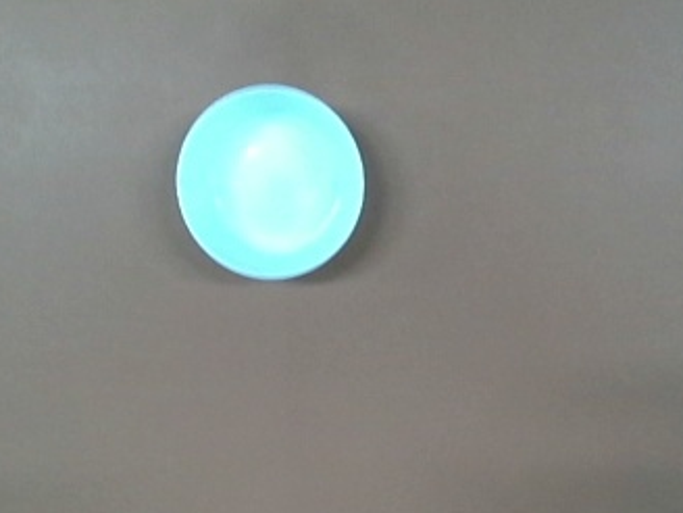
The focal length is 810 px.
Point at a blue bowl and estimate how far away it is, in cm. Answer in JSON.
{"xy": [269, 184], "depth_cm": 54.7}
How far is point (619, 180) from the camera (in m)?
0.545
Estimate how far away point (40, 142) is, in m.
0.552
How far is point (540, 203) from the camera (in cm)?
55.0
